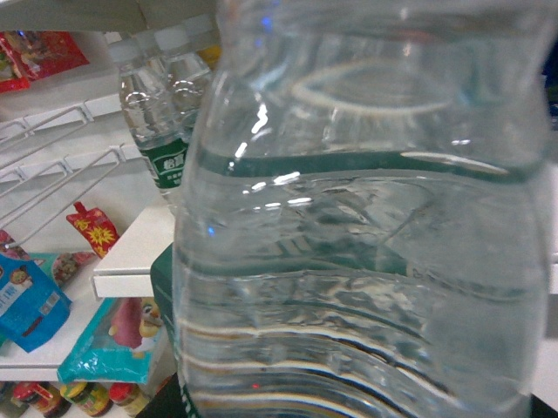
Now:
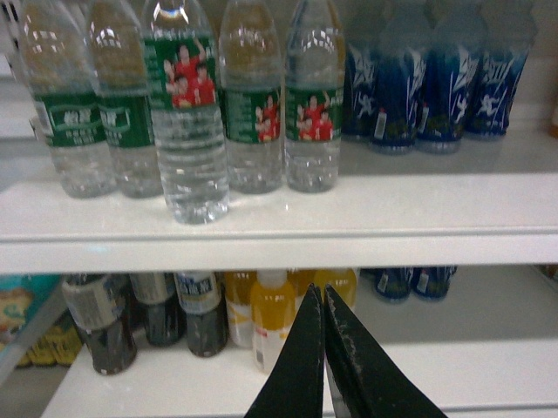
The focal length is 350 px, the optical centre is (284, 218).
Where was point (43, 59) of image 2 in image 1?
[140, 121]
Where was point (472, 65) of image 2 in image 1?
out of view
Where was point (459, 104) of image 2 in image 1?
out of view
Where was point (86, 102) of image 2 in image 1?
[178, 149]
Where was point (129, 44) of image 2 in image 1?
[201, 95]
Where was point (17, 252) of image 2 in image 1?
[147, 281]
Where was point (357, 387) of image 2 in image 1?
on the gripper
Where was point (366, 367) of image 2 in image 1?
on the gripper
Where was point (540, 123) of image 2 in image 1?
out of view
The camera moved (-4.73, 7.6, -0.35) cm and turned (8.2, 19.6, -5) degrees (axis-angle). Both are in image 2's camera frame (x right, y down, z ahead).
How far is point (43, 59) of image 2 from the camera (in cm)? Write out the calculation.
In image 1: (140, 121)
Lens distortion: small
Corrected for the turn = (140, 121) rotated by (-8.2, -19.6, 5) degrees = (-11, 137)
Disparity in y = 137 − 59 = 78 px
Pixels from centre = 137 − 218 = -81 px
Depth = (focal length × move down − pixels from centre × move ahead) / disparity = (350 × 7.6 − (-81) × (-0.35)) / 78 = (2660 − 28.35) / 78 = 2631.65 / 78 = 33.7 cm
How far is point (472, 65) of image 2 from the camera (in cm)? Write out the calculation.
In image 1: out of view, so can't triangulate
Estimated depth ≈ 46.4 cm
